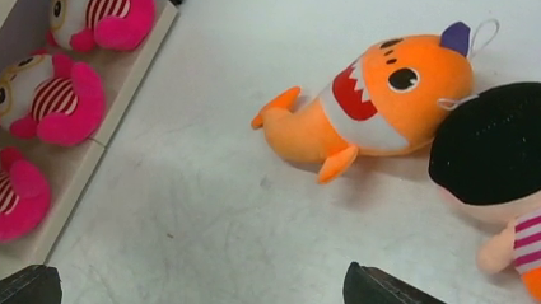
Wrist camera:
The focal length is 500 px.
Input: If this image were rotated 180 degrees, on which side of the rounded orange shark at (381, 108) would the doll at (512, 157) be, right or left?
Output: Left.
Input: Would a robot that believes the rounded orange shark at (381, 108) is further right than the doll at (512, 157) in this view be mistaken?
Output: Yes.
